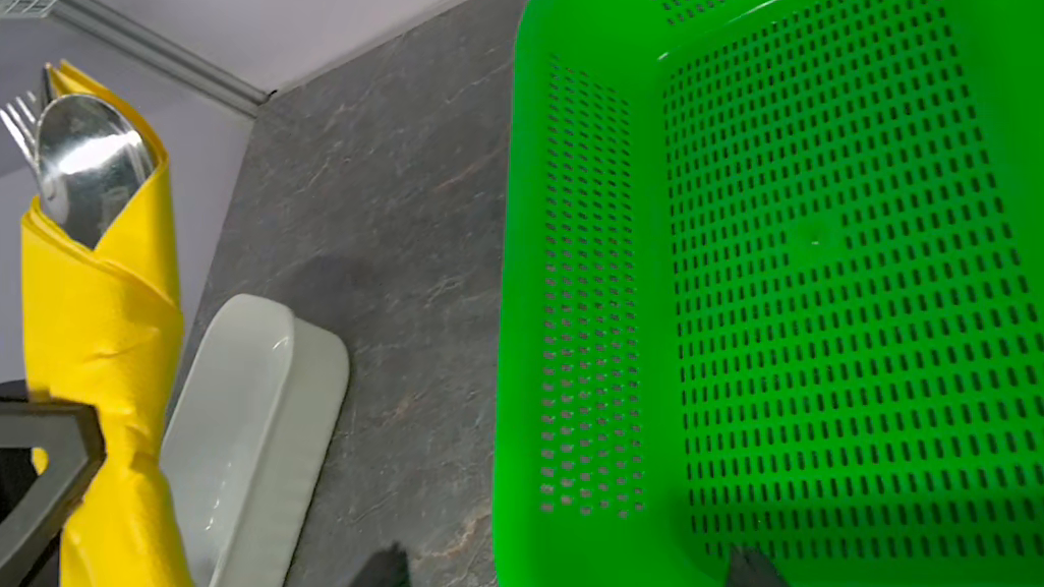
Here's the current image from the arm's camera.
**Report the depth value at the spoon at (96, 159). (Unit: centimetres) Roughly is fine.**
20

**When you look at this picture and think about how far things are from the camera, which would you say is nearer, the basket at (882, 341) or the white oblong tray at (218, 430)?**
basket

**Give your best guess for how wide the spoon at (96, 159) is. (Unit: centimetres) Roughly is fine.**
3

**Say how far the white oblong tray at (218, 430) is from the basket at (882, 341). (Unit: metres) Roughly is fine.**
0.57

